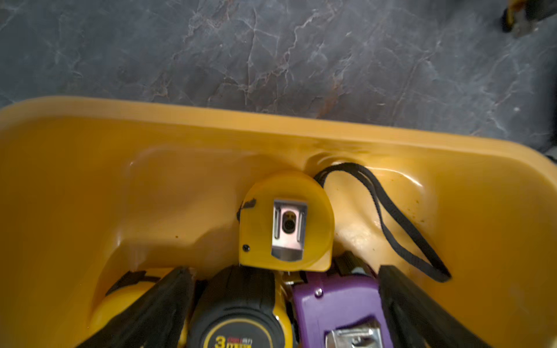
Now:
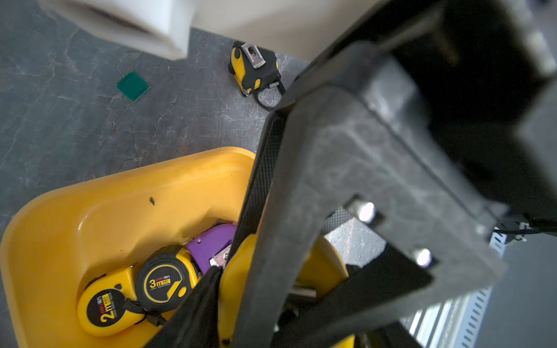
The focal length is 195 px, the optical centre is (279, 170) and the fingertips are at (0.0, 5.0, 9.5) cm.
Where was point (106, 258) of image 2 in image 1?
[150, 240]
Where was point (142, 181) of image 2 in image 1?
[245, 136]
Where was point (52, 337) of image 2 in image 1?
out of view
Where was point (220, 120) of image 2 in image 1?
[414, 68]
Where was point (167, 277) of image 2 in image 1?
[248, 342]
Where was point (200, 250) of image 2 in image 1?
[315, 311]
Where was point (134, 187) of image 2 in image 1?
[228, 141]
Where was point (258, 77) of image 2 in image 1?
out of view
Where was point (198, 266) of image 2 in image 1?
[300, 337]
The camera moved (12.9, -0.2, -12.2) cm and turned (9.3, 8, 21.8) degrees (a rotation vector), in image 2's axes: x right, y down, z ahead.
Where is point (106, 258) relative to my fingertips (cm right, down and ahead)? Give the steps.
Same point in image 1: (150, 240)
Lens distortion: small
Corrected for the turn = (150, 240) rotated by (-9.3, -8, -21.8) degrees = (142, 348)
Shift in y = 348 - 258 = 90 px
Pixels from centre = 348 - 170 = 178 px
Depth = (focal length · move down - pixels from centre · move ahead) / shift = (195 · (-0.2) - 178 · (-12.2)) / 90 = (-39 - (-2171.6)) / 90 = 2132.6 / 90 = 23.7 cm
Right of the camera ≈ -21.2 cm
Down from the camera ≈ 10.1 cm
From the fingertips = (right, down, depth) - fingertips = (-21.2, 10.1, 23.7) - (0.0, 5.0, 9.5) = (-21.2, 5.1, 14.2) cm
Between the fingers? no
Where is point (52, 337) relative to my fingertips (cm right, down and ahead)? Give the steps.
Same point in image 1: out of view, so can't triangulate
Depth ≈ 18.1 cm
Right of the camera ≈ -21.1 cm
Down from the camera ≈ 14.6 cm
From the fingertips = (right, down, depth) - fingertips = (-21.1, 14.6, 18.1) - (0.0, 5.0, 9.5) = (-21.1, 9.6, 8.6) cm
Between the fingers? no
